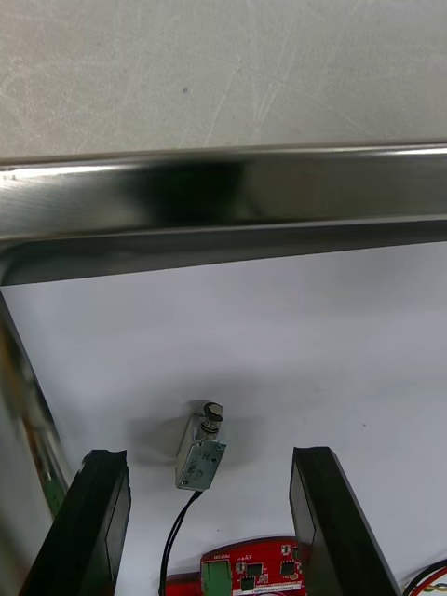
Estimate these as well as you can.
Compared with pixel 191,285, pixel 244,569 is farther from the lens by 0.05 m.
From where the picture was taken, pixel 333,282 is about 0.10 m away.
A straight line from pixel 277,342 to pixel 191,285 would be 0.03 m long.
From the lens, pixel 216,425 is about 0.11 m away.
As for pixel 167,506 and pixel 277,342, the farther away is pixel 167,506.
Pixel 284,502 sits 0.13 m from the camera.
